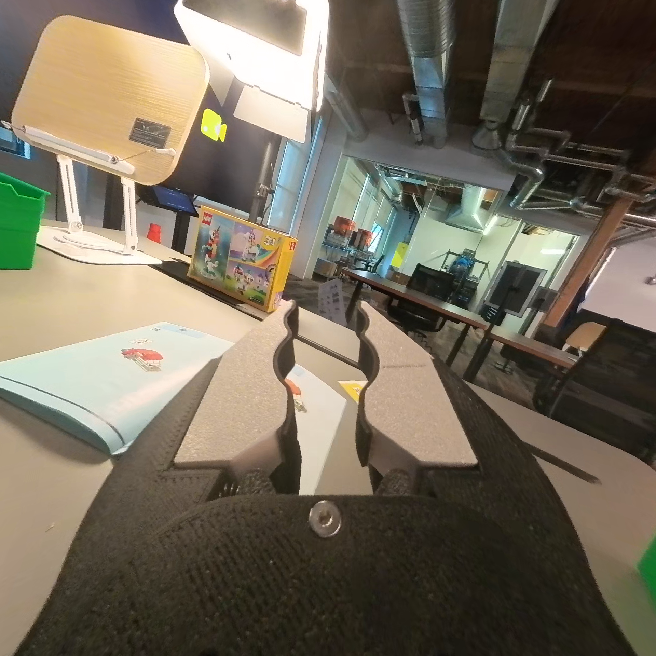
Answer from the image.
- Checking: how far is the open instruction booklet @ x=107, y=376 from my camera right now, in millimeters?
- It's 213 mm away.
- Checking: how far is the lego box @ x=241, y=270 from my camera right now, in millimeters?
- It's 513 mm away.
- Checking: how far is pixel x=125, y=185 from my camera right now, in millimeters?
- It's 489 mm away.
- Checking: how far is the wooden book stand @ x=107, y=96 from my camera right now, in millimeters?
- It's 470 mm away.
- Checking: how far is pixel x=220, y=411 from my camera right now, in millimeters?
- It's 76 mm away.
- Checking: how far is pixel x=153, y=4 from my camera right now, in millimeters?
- It's 1190 mm away.
